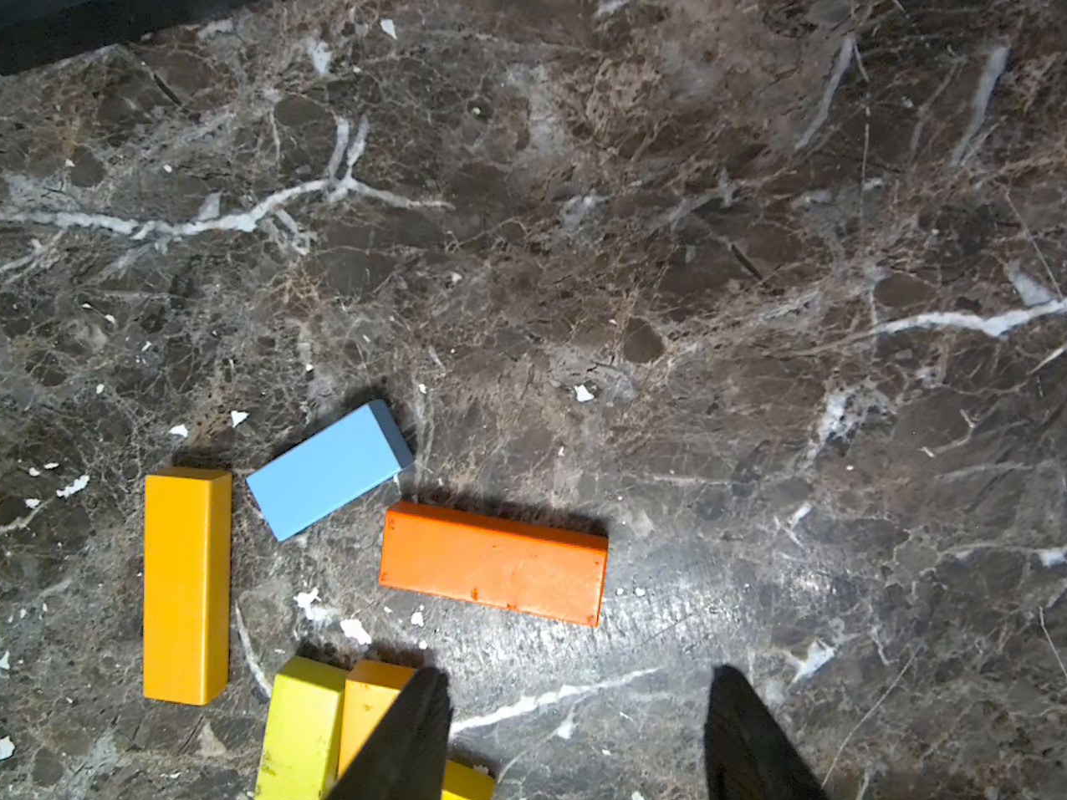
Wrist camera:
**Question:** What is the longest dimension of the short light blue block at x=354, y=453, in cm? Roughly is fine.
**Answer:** 6 centimetres

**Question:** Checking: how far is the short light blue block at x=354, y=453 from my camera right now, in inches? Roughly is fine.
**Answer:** 9 inches

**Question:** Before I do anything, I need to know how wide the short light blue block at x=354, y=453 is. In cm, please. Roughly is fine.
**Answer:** 3 centimetres

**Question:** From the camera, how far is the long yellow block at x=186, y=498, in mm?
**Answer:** 228 millimetres

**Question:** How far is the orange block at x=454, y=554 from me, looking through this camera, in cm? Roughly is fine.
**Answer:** 22 centimetres

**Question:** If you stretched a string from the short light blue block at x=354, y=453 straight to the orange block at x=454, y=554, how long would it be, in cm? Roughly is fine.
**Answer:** 5 centimetres

